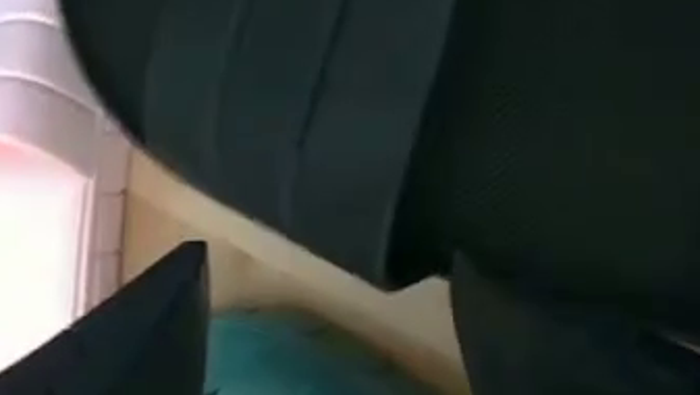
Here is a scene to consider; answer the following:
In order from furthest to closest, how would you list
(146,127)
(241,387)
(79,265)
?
(79,265) → (241,387) → (146,127)

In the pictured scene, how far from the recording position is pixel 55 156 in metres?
0.24

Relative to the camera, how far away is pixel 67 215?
257 mm

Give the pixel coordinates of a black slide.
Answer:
(453, 57)

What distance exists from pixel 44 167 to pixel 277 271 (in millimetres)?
98

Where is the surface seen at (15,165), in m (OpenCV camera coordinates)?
(-0.132, -0.013, 0.255)

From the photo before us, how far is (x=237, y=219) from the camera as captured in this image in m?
0.26

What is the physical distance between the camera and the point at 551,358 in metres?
0.08

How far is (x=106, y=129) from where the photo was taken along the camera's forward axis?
0.26 metres

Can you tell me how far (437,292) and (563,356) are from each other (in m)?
0.16

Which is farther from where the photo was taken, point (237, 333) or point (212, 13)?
point (237, 333)

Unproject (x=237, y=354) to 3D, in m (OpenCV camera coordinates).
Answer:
(-0.037, 0.050, 0.220)

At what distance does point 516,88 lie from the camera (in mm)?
162

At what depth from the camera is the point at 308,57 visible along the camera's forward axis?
14.8 cm

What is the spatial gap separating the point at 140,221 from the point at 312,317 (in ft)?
0.28

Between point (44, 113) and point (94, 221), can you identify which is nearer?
point (44, 113)

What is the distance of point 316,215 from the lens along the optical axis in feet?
0.50

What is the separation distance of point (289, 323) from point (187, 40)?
117 millimetres
